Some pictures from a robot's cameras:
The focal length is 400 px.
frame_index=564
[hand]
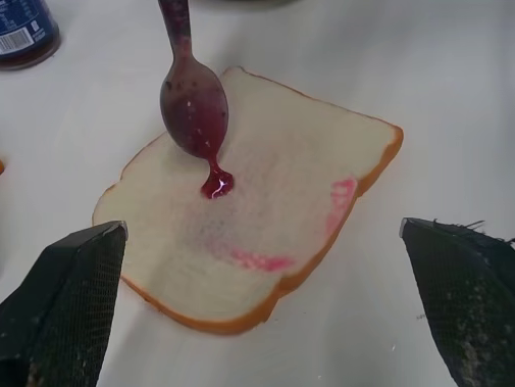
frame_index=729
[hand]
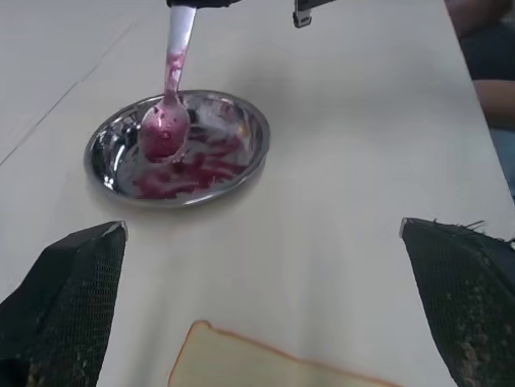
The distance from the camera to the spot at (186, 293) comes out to 9.1 inches.
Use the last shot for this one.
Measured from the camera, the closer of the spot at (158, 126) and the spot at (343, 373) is the spot at (343, 373).
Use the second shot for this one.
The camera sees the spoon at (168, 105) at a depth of 9.2 inches.
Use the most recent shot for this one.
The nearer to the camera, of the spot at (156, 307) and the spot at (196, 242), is the spot at (156, 307).
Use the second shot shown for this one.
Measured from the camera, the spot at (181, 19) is 9.0 inches away.
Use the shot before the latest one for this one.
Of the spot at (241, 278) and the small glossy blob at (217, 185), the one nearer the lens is the spot at (241, 278).
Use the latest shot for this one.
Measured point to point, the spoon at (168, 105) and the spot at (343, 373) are 6.7 inches apart.
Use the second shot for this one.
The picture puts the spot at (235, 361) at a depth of 7.6 inches.
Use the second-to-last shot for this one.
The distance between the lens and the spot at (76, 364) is 2.6 inches.
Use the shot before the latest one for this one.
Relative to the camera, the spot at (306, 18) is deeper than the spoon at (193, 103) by 4.8 inches.
